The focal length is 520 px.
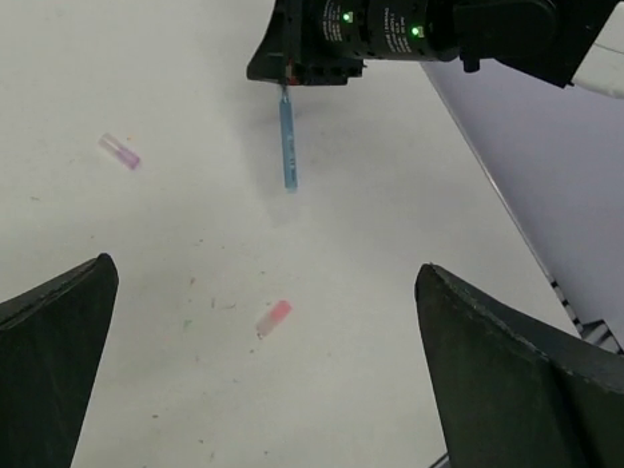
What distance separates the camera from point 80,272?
0.127 metres

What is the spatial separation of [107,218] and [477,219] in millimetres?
496

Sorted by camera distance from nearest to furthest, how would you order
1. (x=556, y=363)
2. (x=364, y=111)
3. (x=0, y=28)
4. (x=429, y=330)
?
(x=556, y=363)
(x=429, y=330)
(x=0, y=28)
(x=364, y=111)

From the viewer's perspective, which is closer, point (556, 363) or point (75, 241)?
point (556, 363)

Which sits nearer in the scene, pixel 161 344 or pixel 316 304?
pixel 161 344

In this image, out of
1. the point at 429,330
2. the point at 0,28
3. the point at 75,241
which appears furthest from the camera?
the point at 0,28

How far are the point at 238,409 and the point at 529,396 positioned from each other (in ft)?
1.288

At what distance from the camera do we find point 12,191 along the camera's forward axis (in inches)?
16.24

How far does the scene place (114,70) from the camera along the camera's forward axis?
1.676 ft

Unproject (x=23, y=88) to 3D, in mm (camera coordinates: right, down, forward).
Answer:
(-260, -131, 451)

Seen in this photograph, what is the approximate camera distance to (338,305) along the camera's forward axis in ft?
1.782

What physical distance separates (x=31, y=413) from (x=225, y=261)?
0.395 m

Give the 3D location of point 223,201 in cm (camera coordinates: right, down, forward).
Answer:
(-8.8, -3.3, 51.9)

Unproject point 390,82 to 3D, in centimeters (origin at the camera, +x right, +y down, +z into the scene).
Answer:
(11.4, -22.1, 75.8)

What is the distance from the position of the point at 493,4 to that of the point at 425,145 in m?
0.441

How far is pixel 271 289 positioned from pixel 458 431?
398 mm

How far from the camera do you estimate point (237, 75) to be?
1.968ft

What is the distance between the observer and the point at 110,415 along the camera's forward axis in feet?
1.275

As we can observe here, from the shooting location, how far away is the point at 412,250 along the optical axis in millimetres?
635

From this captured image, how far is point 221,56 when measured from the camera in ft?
1.960

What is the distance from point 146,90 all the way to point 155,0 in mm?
134

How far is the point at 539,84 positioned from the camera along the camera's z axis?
0.758 m

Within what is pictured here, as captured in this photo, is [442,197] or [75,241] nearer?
[75,241]
